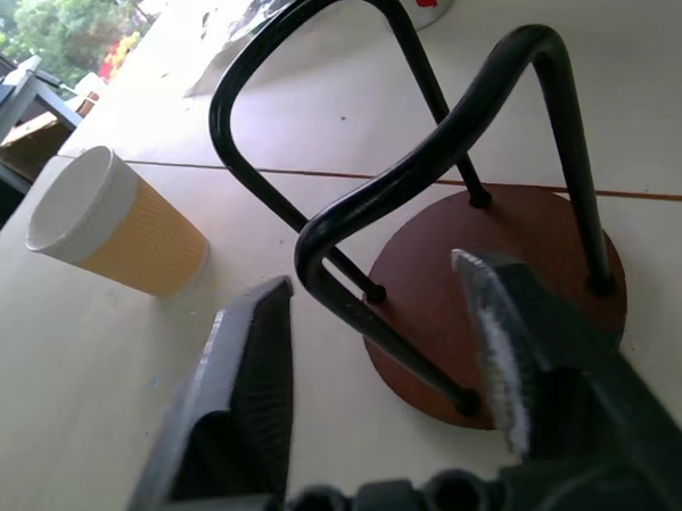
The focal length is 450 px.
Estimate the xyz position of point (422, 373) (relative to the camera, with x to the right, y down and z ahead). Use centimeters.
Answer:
(2.4, 3.5, 13.4)

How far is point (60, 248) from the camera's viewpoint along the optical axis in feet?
0.812

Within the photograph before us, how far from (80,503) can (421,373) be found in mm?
232

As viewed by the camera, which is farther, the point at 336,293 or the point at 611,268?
the point at 611,268

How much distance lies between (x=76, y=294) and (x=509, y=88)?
39.9cm

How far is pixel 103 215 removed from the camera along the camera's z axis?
0.252 meters

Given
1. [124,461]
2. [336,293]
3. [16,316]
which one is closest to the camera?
[336,293]

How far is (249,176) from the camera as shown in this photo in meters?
0.136

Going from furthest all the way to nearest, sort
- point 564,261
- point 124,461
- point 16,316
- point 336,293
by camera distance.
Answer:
point 16,316 > point 124,461 > point 564,261 > point 336,293

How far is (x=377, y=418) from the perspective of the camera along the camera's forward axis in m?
0.173

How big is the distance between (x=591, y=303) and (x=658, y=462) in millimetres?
113

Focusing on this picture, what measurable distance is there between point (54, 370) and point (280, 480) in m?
0.338

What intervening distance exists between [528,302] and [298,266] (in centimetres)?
4.0

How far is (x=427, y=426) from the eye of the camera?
0.163 meters

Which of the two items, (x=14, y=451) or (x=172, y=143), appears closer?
(x=14, y=451)

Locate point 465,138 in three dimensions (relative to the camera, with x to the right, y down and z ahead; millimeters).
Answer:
(21, -20, 78)

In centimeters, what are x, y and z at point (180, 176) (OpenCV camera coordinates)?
(-14.4, -7.0, 40.0)

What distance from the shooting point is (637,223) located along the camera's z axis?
6.37 inches

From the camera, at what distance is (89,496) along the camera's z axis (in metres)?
0.248

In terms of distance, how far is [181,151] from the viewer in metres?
0.431

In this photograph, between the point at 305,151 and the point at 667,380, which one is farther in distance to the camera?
the point at 305,151

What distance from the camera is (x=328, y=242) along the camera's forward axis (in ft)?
0.263

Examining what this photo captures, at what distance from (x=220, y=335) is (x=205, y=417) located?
1.6cm
